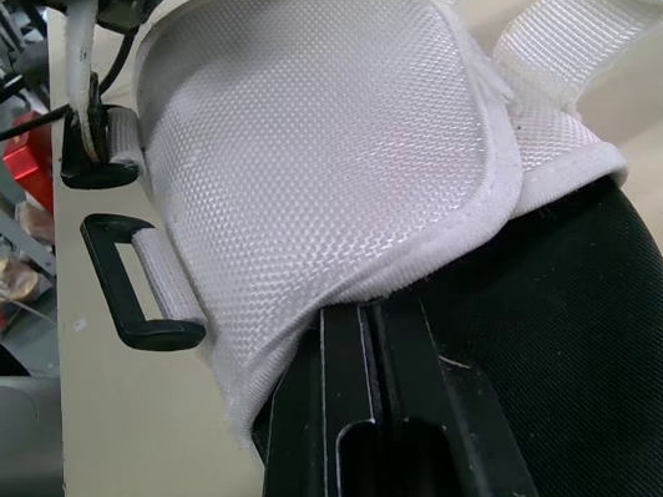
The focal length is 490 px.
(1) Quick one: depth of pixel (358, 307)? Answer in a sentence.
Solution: The estimated depth of pixel (358, 307) from the camera is 7.9 centimeters.
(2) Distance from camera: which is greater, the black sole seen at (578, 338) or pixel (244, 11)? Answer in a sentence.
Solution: Looking at the black sole seen at (578, 338) and pixel (244, 11), the one further back is pixel (244, 11).
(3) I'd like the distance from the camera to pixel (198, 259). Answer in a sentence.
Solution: The estimated depth of pixel (198, 259) from the camera is 10.1 centimeters.
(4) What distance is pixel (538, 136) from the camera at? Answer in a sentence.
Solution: The picture puts pixel (538, 136) at a depth of 10.3 centimeters.
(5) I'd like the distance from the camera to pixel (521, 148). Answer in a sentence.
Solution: From the lens, pixel (521, 148) is about 10.0 centimeters away.
